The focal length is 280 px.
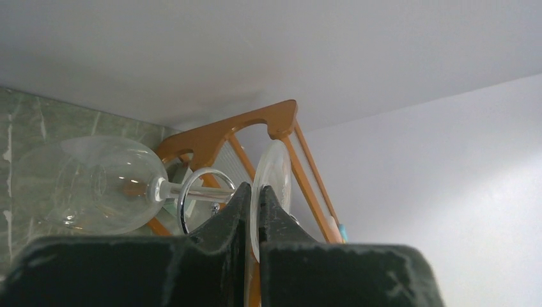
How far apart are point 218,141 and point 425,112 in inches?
22.69

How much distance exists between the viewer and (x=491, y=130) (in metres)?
0.673

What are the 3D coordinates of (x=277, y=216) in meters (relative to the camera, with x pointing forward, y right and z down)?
(0.096, 0.003, 0.021)

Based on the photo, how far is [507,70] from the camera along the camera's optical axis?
0.607 metres

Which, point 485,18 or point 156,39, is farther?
point 485,18

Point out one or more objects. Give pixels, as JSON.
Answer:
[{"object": "clear stemmed wine glass", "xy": [102, 185]}]

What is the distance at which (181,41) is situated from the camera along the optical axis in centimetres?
34.5

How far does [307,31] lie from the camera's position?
369mm

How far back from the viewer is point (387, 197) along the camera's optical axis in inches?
29.89

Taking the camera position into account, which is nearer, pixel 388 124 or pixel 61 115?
pixel 61 115

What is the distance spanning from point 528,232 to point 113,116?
924mm

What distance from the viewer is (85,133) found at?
440 mm

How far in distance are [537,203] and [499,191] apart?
0.241 feet

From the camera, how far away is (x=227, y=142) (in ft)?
1.799

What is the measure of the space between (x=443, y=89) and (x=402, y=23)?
36.4cm

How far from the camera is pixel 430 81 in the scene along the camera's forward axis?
1.996 ft

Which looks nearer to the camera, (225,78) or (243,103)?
(225,78)

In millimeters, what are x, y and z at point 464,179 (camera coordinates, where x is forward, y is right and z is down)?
(689, 489, 61)
